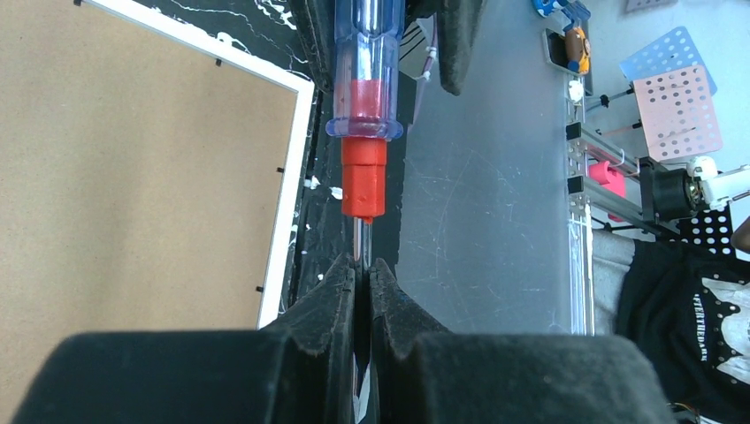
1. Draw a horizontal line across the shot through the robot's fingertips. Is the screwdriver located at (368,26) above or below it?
above
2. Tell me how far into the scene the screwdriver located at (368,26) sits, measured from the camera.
about 4.2in
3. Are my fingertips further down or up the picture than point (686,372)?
up
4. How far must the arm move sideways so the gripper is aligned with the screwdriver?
right 0.1in
